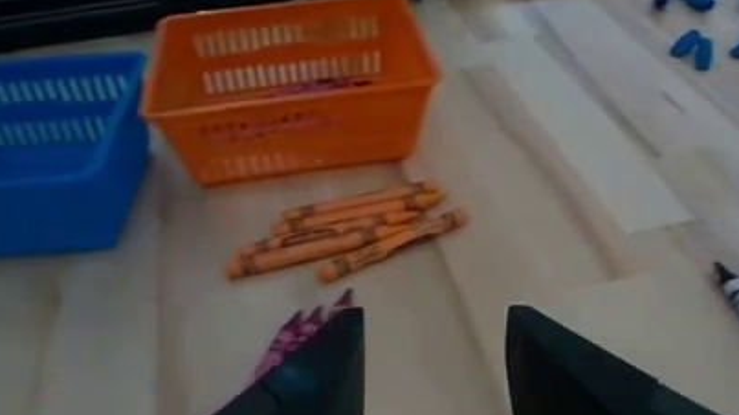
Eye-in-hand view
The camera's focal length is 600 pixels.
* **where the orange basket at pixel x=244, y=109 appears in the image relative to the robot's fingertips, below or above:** above
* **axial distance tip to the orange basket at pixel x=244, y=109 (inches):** 8.0
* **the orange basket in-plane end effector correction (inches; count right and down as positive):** -3.0, -0.2
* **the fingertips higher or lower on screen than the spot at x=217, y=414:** higher
